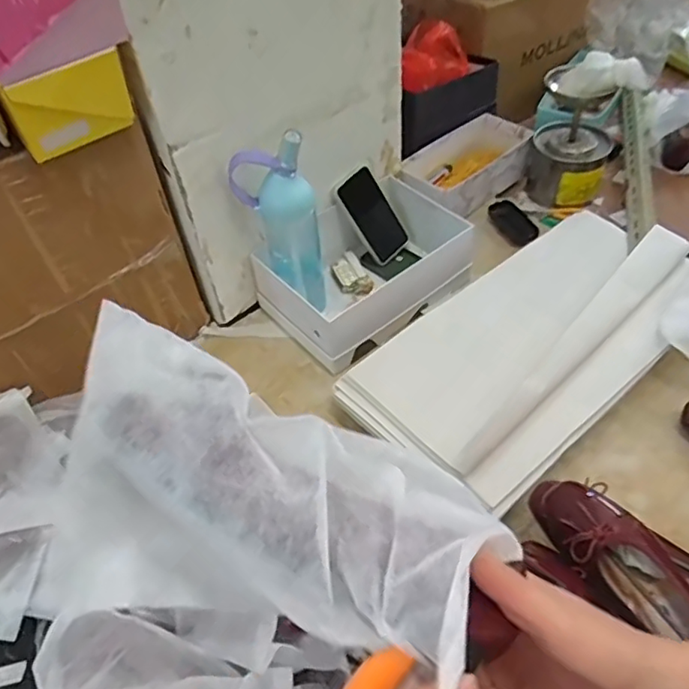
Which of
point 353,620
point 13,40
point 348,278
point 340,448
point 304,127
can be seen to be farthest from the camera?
point 348,278

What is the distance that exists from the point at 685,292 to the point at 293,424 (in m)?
0.773

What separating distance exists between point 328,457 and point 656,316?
2.274 feet

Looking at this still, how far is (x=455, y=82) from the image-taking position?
1.089m

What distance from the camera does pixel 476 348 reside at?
0.887 meters

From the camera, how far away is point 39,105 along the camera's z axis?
58.5 centimetres

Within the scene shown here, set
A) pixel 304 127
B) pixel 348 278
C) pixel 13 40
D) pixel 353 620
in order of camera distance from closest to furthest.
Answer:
pixel 353 620, pixel 13 40, pixel 304 127, pixel 348 278

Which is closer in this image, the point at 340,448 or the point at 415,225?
the point at 340,448

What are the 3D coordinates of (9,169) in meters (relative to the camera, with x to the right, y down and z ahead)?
(-0.364, -0.190, 0.639)

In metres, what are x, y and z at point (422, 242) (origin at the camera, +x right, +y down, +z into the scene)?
(0.139, -0.181, 1.041)

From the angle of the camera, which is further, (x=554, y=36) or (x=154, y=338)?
(x=554, y=36)

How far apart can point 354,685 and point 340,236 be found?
821 mm

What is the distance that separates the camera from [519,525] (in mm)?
746

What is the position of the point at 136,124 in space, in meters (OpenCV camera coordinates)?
(-0.242, -0.256, 0.684)

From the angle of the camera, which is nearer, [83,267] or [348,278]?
[83,267]

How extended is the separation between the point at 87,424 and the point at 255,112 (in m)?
0.553

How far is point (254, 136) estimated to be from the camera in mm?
783

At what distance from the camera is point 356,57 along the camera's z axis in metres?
0.808

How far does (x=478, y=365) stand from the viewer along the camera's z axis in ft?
2.918

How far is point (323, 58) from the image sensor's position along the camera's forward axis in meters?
0.774

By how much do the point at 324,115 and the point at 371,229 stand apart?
220 mm

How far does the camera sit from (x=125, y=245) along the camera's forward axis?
0.782 meters

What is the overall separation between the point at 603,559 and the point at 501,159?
2.465 ft
